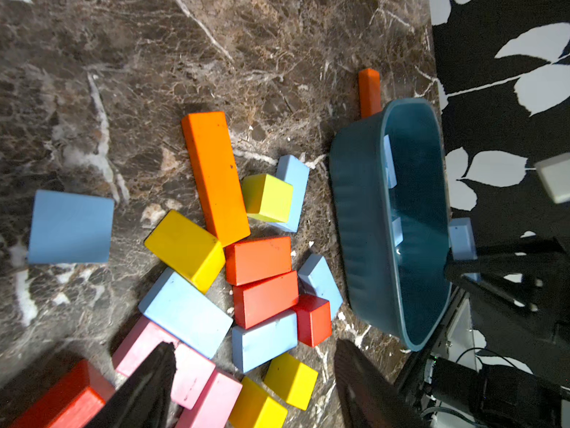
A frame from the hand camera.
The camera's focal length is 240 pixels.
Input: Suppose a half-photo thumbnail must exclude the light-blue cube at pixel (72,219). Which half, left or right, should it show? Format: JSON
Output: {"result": "right"}
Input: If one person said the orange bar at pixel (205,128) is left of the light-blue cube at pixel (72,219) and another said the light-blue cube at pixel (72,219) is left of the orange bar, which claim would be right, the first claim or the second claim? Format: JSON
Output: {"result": "the second claim"}
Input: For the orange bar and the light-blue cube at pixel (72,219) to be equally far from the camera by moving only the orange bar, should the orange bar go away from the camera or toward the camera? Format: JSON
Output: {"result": "toward the camera"}
